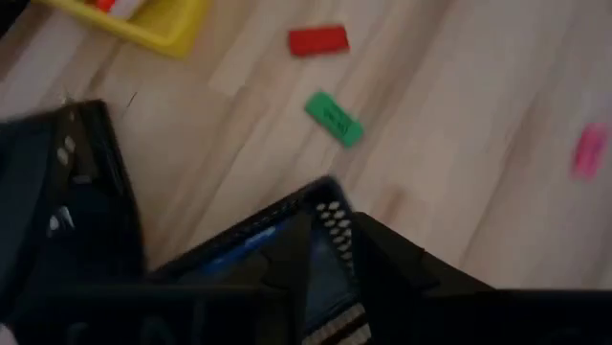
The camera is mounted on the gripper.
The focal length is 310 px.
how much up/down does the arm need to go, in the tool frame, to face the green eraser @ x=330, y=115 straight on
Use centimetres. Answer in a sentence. It's 1.6 centimeters up.
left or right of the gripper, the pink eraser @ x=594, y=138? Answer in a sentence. That's right.
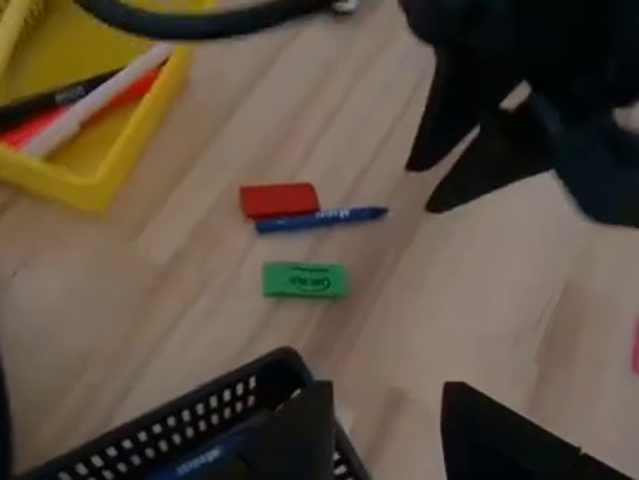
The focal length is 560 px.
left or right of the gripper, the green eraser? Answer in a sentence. That's left.
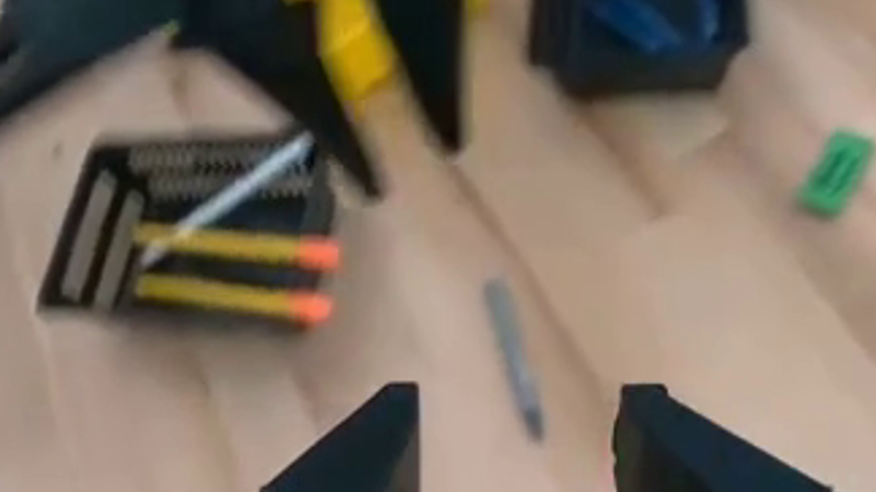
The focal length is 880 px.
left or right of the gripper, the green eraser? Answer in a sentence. That's right.
